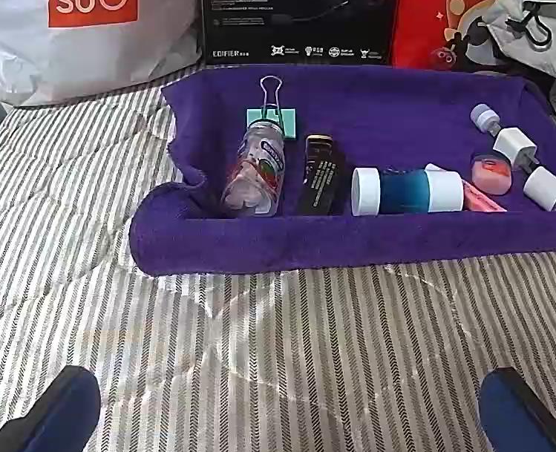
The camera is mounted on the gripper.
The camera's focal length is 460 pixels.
Depth reading at the purple towel seen at x=372, y=237 in cm?
Answer:
approximately 27.8 centimeters
Depth reading at the point at x=460, y=111 in cm?
Answer:
approximately 42.4 centimeters
Depth reading at the black bar seen at x=324, y=178 in cm?
Answer:
approximately 31.5 centimeters
Depth reading at the blue-and-white cylinder seen at x=405, y=191 in cm?
Answer:
approximately 29.7 centimeters
Depth reading at the green binder clip seen at x=283, y=119 in cm?
Answer:
approximately 37.9 centimeters
